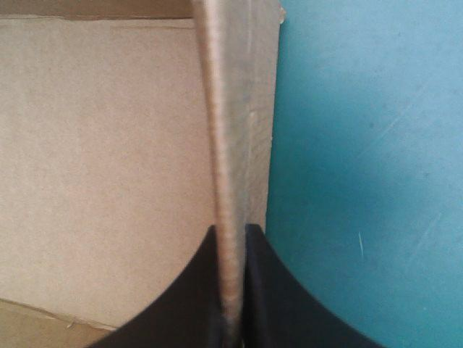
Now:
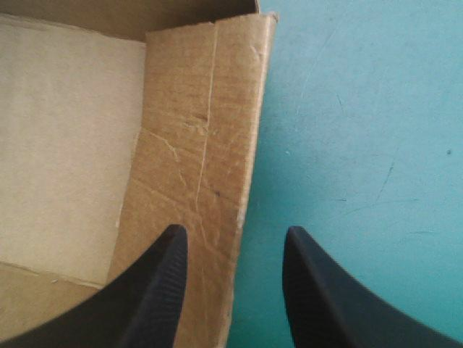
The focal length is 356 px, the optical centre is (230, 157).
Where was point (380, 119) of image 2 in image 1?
[414, 281]
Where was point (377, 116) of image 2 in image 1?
[411, 275]
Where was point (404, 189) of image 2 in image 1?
out of view
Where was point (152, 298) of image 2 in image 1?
on the gripper
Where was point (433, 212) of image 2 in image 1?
out of view
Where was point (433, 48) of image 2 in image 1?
out of view
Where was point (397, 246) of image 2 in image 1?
out of view
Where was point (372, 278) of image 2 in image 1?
out of view
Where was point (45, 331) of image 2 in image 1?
on the gripper
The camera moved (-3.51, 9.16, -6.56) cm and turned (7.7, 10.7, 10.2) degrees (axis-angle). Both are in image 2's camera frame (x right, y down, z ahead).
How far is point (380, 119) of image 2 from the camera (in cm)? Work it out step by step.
Match in image 1: (414, 281)
Lens distortion: small
Without the rotation = (414, 281) rotated by (-7.7, -10.7, -10.2) degrees = (365, 296)
Disparity in y = 296 - 119 = 177 px
Pixels from centre = 296 - 157 = 139 px
Depth = (focal length * move down - pixels from centre * move ahead) / disparity = (356 * 9.16 - 139 * (-6.56)) / 177 = (3260.96 - (-911.84)) / 177 = 4172.8 / 177 = 23.6 cm
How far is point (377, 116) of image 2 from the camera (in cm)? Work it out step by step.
Match in image 1: (411, 275)
Lens distortion: small
Without the rotation = (411, 275) rotated by (-7.7, -10.7, -10.2) degrees = (361, 291)
Disparity in y = 291 - 116 = 175 px
Pixels from centre = 291 - 157 = 134 px
Depth = (focal length * move down - pixels from centre * move ahead) / disparity = (356 * 9.16 - 134 * (-6.56)) / 175 = (3260.96 - (-879.04)) / 175 = 4140 / 175 = 23.7 cm
